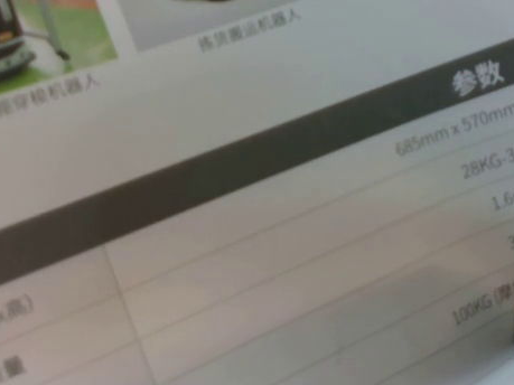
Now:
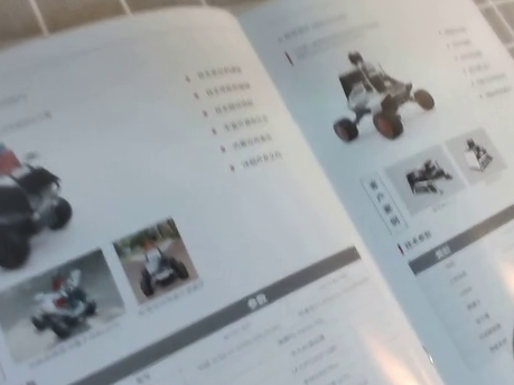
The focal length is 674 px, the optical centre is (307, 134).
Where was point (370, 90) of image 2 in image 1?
out of view
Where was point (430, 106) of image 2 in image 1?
out of view
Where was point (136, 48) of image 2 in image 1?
out of view
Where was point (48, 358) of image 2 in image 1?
out of view
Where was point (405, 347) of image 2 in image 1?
out of view
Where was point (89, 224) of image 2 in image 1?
out of view
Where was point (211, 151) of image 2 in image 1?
out of view
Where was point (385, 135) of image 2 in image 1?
out of view
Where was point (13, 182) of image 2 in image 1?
out of view
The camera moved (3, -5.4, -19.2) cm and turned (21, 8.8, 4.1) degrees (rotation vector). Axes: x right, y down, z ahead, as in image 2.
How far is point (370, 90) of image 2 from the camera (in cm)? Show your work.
Same point in image 1: out of view, so can't triangulate
Depth by eye: about 43.0 cm
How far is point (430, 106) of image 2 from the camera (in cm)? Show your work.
Same point in image 1: out of view, so can't triangulate
Depth by eye: about 44.8 cm
